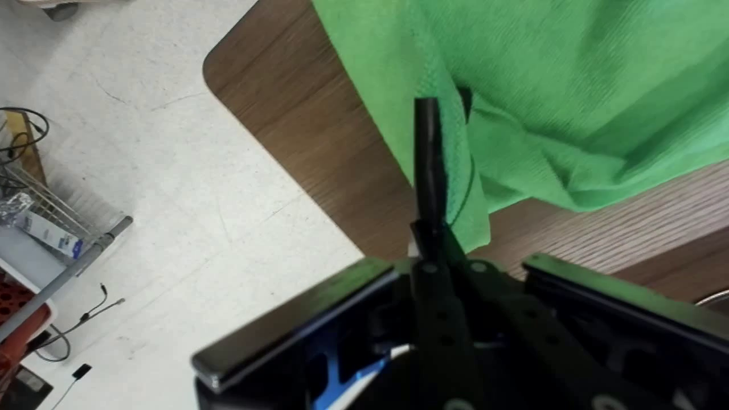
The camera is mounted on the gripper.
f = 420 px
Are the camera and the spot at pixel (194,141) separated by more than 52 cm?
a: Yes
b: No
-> a: Yes
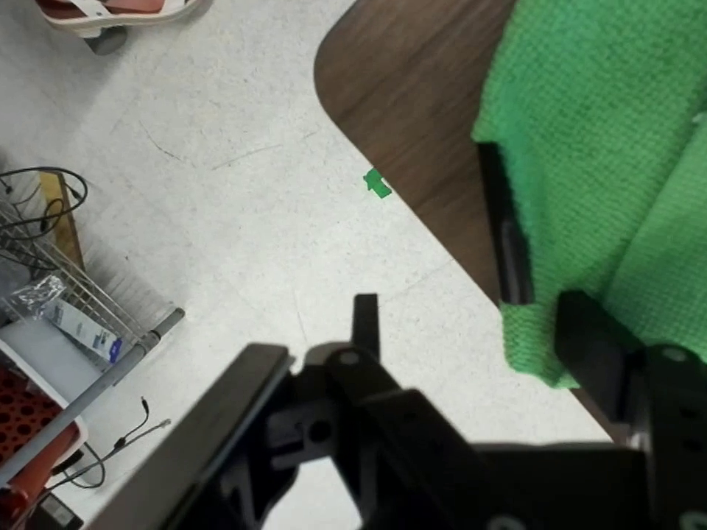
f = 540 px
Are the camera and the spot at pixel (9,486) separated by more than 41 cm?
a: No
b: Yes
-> b: Yes
